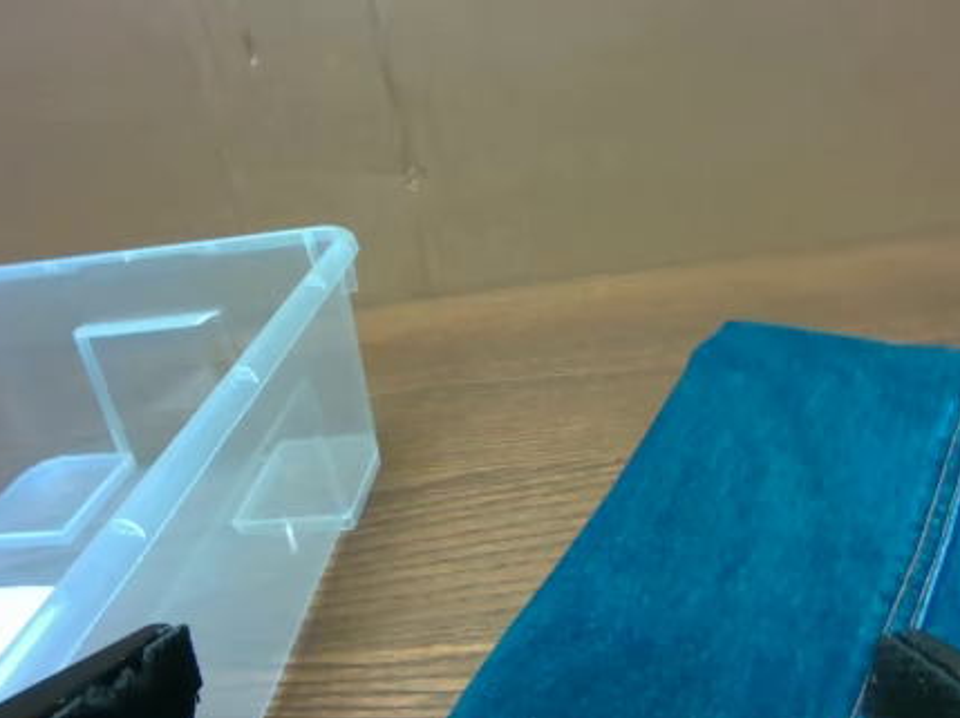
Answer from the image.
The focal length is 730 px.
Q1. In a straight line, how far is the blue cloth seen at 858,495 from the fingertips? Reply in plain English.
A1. The separation between the fingertips and the blue cloth seen at 858,495 measures 232 mm.

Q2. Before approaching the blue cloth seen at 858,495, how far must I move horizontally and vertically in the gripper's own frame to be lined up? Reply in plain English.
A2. To line the gripper up with the blue cloth seen at 858,495 in its own frame, it should move 129 mm right and 82 mm down.

